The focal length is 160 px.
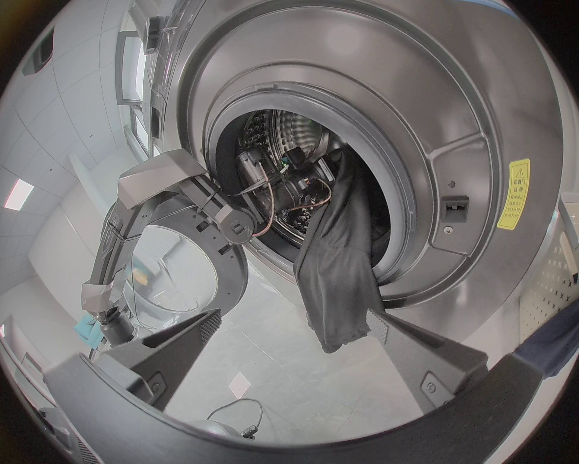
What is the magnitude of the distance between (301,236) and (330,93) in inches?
12.40

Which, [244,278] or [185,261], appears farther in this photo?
[244,278]

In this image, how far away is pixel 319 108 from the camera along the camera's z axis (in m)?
0.093

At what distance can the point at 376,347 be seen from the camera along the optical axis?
0.329m

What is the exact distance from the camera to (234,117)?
13.6cm

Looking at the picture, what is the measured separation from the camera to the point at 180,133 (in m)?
0.203

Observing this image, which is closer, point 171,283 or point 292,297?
point 171,283

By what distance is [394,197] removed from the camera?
0.109 metres

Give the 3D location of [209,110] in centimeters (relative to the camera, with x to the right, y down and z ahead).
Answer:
(-10.2, -15.2, 15.4)

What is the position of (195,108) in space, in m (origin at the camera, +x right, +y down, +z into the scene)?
(-0.130, -0.169, 0.160)

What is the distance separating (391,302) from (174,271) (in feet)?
1.583

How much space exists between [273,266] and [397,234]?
1.050ft

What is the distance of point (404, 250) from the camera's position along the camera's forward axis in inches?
5.42

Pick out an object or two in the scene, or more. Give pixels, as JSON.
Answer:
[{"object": "black garment", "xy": [334, 265]}]

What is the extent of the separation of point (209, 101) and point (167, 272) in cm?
39.6

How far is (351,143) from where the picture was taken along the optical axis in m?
0.100

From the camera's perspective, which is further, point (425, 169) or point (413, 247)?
point (413, 247)

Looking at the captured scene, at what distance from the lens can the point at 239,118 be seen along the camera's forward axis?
159 millimetres
